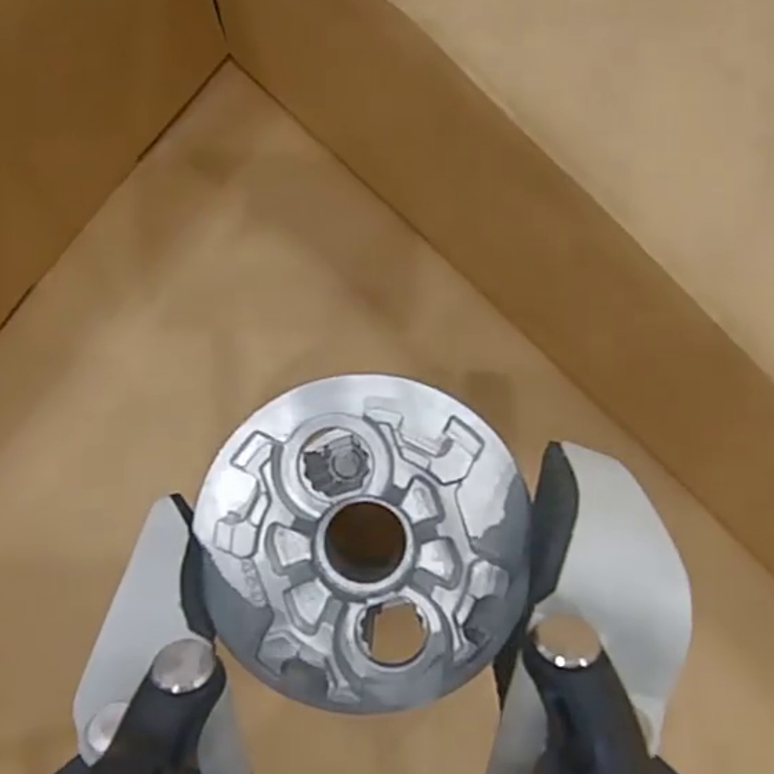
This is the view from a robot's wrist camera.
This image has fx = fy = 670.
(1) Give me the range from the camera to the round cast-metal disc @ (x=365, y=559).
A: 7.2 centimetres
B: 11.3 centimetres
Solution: B
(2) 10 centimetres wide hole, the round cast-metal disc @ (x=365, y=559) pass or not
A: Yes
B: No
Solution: A
